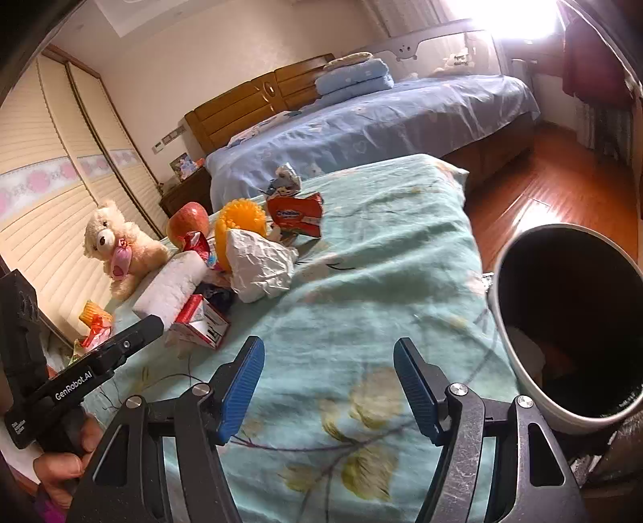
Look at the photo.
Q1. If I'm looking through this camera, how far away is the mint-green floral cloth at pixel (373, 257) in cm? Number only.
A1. 21.0

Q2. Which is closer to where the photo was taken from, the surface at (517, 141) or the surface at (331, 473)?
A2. surface at (331, 473)

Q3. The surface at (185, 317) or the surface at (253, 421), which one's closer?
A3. surface at (253, 421)

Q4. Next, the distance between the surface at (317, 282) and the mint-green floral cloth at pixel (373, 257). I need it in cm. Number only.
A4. 5.3

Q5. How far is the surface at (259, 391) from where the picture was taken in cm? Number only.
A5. 15.8

